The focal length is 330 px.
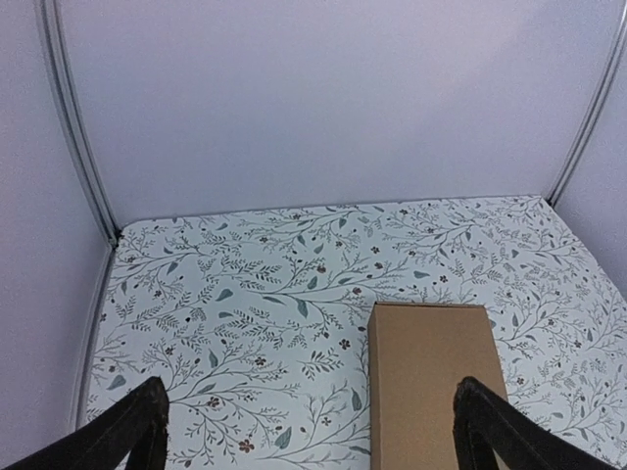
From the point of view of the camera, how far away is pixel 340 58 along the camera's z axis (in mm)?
513

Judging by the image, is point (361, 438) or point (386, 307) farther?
point (386, 307)

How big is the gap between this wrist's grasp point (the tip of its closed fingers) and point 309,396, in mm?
369

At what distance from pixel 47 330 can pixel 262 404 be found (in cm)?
33.5

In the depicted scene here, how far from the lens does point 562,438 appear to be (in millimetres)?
347

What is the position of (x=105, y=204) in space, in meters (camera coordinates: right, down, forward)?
(-0.421, -0.053, 0.599)

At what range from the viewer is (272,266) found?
585 millimetres

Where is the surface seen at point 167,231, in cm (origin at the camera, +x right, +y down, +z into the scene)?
(-28.8, 0.3, 63.2)

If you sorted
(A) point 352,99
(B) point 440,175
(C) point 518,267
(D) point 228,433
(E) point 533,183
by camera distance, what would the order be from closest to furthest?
(D) point 228,433 → (A) point 352,99 → (C) point 518,267 → (B) point 440,175 → (E) point 533,183

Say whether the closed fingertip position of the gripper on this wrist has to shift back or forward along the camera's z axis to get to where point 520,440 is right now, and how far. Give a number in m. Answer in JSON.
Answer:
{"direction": "back", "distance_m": 0.036}

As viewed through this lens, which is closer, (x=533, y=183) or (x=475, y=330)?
(x=475, y=330)

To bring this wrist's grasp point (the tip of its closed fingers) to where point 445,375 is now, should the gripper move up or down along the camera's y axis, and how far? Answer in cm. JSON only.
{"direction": "down", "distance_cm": 13.6}

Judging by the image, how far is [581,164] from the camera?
728 millimetres

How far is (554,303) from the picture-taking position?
1.791ft

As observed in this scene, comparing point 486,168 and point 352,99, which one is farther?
point 486,168

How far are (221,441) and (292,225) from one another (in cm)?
42.4

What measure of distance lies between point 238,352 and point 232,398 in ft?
0.238

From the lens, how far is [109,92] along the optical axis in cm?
46.5

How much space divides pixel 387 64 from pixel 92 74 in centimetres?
51.0

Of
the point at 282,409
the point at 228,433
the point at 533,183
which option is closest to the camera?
the point at 228,433

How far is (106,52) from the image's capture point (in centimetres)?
41.9

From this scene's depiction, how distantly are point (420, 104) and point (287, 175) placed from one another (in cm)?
29.9

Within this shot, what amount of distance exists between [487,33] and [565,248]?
547 mm

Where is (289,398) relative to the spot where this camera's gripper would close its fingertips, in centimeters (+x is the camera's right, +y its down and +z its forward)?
(-2.8, 17.5, 32.2)

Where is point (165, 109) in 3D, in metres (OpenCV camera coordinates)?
(-0.249, -0.208, 0.512)

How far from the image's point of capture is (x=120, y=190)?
598 mm

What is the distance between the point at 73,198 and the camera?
503 mm
